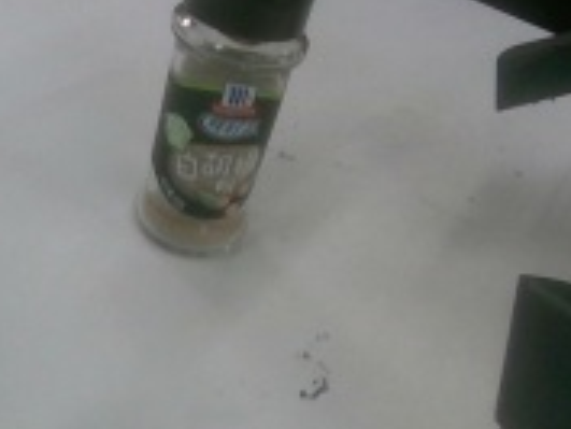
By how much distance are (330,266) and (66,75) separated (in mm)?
154

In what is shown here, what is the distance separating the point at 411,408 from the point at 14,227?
14.4cm

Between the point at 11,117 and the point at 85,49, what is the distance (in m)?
0.078

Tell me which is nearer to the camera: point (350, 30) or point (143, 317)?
point (143, 317)

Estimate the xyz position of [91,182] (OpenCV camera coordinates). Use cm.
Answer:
(-7.5, -1.3, 26.5)

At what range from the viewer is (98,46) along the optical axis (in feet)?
1.156

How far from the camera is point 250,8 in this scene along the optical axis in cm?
19.7

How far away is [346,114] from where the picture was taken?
1.221 ft

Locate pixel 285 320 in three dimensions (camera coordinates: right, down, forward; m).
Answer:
(-0.001, 0.036, 0.238)

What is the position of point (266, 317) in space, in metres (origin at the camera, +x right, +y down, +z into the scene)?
(-0.007, 0.035, 0.236)

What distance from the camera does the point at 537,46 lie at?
0.962 feet

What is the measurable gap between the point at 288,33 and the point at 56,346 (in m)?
0.113

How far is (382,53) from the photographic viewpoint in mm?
450

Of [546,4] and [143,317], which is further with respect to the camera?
[546,4]

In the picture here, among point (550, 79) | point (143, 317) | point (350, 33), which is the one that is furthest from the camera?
point (350, 33)

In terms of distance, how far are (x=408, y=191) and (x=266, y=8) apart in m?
0.151

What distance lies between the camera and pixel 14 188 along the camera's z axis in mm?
247

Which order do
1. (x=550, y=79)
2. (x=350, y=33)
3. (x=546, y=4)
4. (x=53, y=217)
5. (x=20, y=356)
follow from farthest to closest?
1. (x=546, y=4)
2. (x=350, y=33)
3. (x=550, y=79)
4. (x=53, y=217)
5. (x=20, y=356)

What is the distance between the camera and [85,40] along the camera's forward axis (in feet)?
1.164

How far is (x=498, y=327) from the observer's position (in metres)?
0.271

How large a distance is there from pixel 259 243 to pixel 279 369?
0.061 meters

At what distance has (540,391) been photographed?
94mm

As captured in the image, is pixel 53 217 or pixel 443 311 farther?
pixel 443 311
